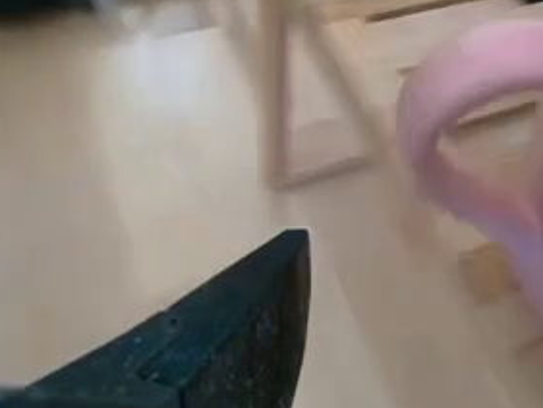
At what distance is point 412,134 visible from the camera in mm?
103

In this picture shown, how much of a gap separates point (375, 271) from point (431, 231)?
180 millimetres

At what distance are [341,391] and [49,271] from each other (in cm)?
15.8

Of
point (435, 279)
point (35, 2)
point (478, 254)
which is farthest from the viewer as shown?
point (35, 2)

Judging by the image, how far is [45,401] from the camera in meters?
0.04

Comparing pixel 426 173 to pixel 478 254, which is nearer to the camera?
pixel 426 173

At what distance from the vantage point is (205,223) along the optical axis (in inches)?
14.15

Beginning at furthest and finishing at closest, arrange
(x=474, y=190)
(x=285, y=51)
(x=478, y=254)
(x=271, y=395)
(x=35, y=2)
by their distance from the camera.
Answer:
1. (x=35, y=2)
2. (x=285, y=51)
3. (x=478, y=254)
4. (x=474, y=190)
5. (x=271, y=395)

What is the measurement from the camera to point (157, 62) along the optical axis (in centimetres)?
42.9

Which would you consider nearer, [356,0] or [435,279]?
[356,0]

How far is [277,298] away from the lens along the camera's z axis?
9.0 cm

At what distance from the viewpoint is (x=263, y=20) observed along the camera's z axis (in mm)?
278

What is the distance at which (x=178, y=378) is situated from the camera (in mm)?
65

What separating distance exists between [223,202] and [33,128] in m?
0.12

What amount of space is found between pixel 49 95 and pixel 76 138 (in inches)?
1.58

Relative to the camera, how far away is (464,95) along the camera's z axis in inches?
3.55

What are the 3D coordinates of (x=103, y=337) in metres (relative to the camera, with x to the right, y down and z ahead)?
(-0.077, 0.063, 0.326)

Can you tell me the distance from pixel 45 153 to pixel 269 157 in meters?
0.13

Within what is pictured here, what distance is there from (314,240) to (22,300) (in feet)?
0.48

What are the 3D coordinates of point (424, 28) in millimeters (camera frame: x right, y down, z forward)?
(51, -59, 202)

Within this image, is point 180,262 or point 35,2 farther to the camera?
point 35,2

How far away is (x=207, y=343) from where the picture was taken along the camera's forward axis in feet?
0.23

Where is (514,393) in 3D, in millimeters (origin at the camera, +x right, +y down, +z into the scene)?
(119, 94, 299)
